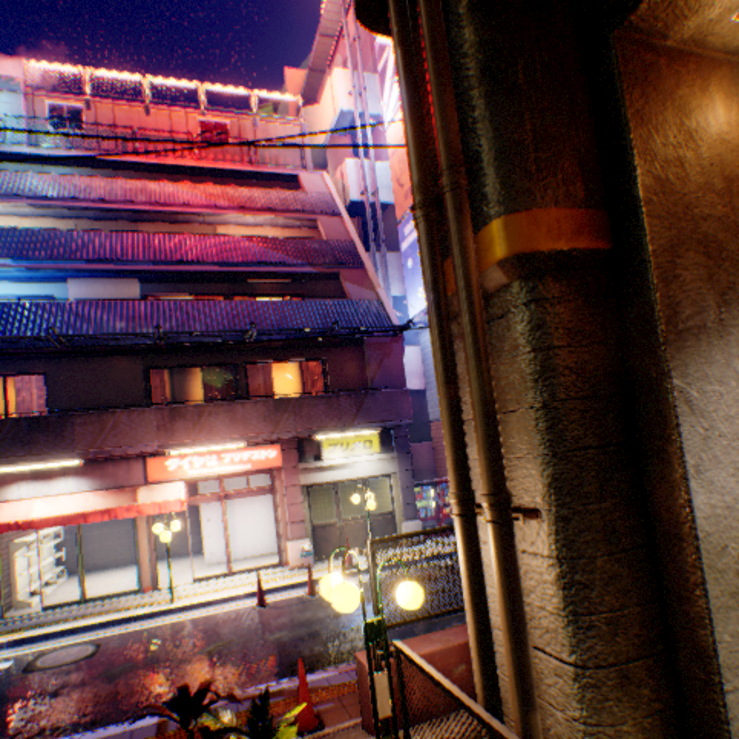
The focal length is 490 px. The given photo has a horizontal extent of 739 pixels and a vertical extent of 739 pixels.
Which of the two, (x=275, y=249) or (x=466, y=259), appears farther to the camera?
(x=275, y=249)

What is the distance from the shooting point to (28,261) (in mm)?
15604

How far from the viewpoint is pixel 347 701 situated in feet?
21.0

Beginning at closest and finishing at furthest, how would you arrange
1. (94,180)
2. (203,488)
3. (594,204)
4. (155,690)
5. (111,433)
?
(594,204), (155,690), (111,433), (203,488), (94,180)

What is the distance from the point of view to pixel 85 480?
45.5 feet

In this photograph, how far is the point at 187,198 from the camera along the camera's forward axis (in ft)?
66.1

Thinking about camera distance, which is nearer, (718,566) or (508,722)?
(718,566)

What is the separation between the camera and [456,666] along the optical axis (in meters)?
5.56

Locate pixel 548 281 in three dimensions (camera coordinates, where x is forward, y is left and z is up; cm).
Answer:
(393, -139, 67)

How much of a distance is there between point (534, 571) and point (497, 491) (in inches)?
30.3

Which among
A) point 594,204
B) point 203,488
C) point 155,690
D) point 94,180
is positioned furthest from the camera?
point 94,180

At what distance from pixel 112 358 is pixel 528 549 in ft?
47.7

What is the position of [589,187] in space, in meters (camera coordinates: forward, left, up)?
(4.13, -1.77, 1.44)

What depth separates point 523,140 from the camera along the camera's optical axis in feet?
13.3

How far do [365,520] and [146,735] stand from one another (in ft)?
35.2

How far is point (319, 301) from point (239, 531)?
906cm

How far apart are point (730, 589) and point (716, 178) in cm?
321

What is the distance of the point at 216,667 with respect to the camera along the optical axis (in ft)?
28.0

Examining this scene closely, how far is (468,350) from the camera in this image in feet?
13.1

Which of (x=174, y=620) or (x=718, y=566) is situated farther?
(x=174, y=620)

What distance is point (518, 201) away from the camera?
398 centimetres

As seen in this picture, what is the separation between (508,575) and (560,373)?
1.61 metres

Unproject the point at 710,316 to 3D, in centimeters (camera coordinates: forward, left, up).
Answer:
(386, -262, 39)
